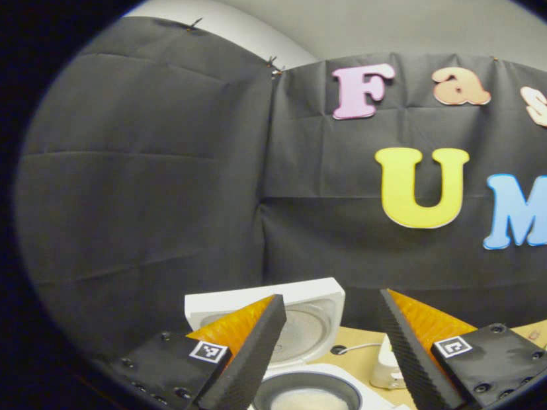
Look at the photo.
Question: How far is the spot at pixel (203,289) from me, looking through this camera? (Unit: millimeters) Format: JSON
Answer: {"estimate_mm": 764}

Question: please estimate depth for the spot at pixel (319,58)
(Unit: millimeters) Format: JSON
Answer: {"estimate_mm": 2058}

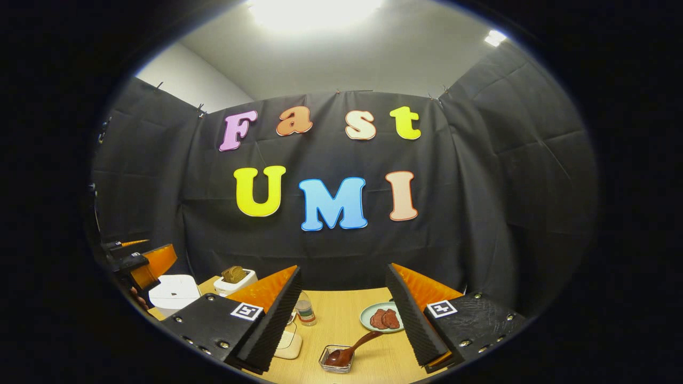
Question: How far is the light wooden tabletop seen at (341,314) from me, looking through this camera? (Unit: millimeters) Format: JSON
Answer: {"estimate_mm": 544}

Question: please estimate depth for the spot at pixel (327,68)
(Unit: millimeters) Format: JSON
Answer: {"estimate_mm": 1749}

